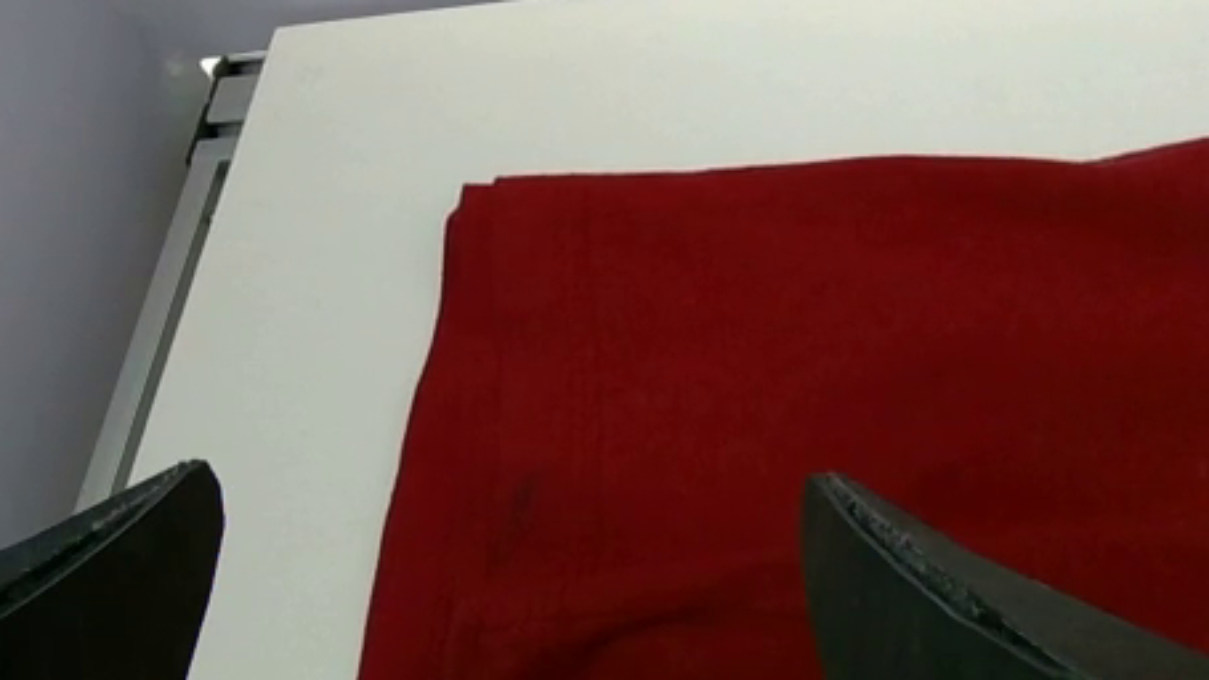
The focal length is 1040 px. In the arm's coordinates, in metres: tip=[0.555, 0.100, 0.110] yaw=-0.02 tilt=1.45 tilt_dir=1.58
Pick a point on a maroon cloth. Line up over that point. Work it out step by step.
Maroon cloth: at (1119, 373)
Where the gripper would land: (612, 654)
Offset right in the picture: about 0.113 m
Offset up in the picture: about 0.056 m
Picture right, in the arm's axes = (cos(yaw), sin(yaw)) = (cos(-0.02), sin(-0.02)) = (1.000, -0.020)
Picture up, in the arm's axes = (-sin(yaw), cos(yaw)) = (0.020, 1.000)
Move = offset right * picture right + offset up * picture up = 0.113 * (1.000, -0.020) + 0.056 * (0.020, 1.000) = (0.114, 0.054) m
Target = tip + move = (0.555, 0.100) + (0.114, 0.054) = (0.669, 0.154) m
Distance to move = sqrt(0.114^2 + 0.054^2) = 0.126 m
Lined up already (within 0.02 m)? 0.126 >= 0.02, so no
